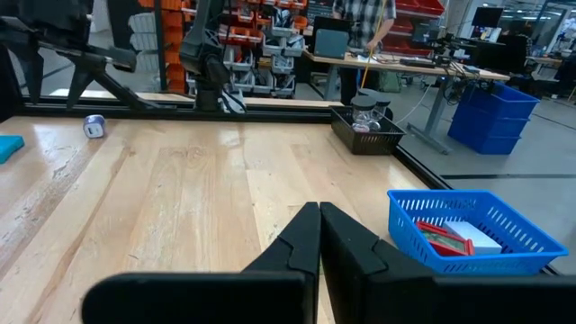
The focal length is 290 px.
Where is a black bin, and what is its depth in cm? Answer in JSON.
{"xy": [364, 143], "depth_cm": 56.1}
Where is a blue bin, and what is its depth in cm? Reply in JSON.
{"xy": [430, 206], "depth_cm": 37.2}
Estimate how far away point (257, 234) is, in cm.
34.6
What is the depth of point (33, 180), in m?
0.38
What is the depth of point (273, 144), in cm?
56.9
